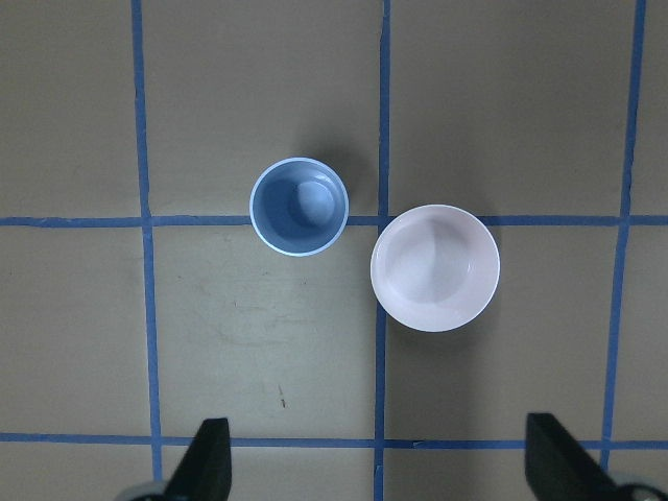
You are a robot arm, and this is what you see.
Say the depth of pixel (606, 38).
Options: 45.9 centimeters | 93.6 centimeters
45.9 centimeters
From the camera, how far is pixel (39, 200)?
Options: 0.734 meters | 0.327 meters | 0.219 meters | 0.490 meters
0.490 meters
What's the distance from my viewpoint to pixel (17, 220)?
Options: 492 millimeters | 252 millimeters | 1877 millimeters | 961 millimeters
492 millimeters
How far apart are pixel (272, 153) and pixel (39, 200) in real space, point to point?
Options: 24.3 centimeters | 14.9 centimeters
24.3 centimeters
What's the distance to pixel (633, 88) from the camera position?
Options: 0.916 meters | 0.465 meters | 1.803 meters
0.465 meters
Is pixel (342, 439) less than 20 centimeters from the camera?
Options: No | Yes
No
